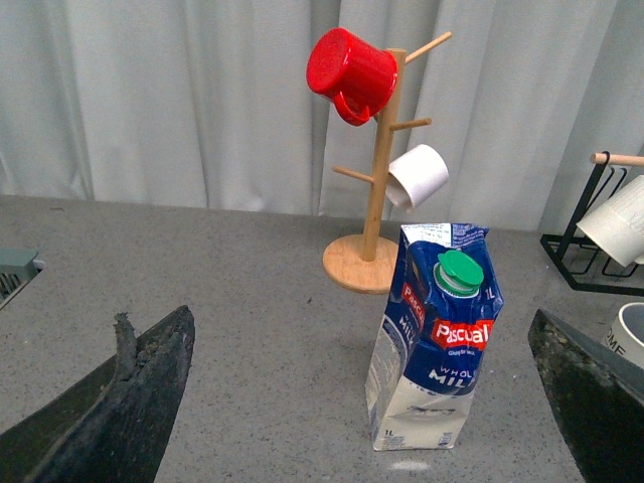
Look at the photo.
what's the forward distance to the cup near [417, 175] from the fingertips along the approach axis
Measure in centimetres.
40.5
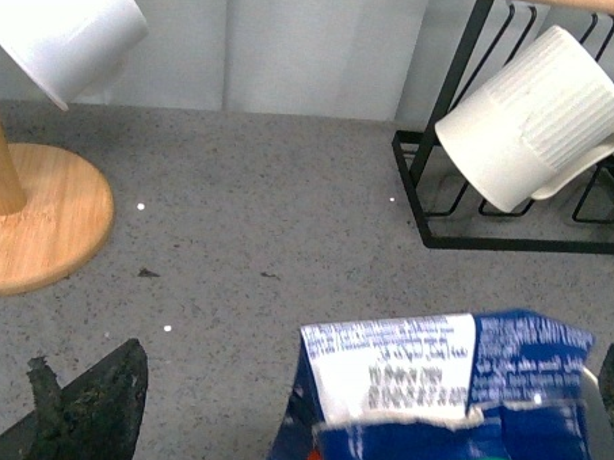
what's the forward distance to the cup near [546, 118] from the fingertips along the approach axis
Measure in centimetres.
24.6
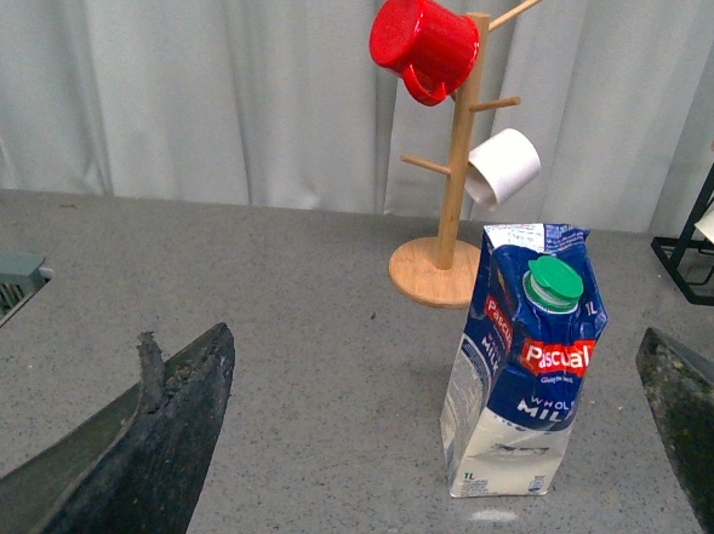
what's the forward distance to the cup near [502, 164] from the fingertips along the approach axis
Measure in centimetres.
40.6
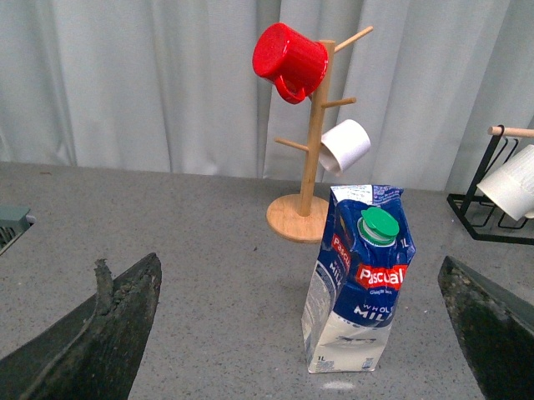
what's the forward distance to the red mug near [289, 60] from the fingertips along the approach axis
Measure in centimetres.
34.0
